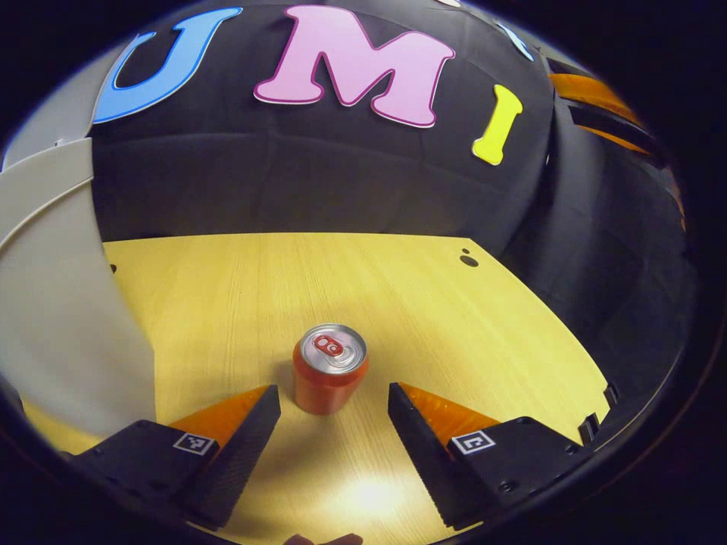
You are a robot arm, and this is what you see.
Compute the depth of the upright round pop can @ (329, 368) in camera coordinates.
16.2cm

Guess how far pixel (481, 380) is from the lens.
30.8cm

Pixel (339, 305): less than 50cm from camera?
yes

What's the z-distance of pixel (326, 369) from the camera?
16.1cm

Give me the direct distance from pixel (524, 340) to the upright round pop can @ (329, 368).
44.9cm

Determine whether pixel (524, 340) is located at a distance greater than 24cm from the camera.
yes

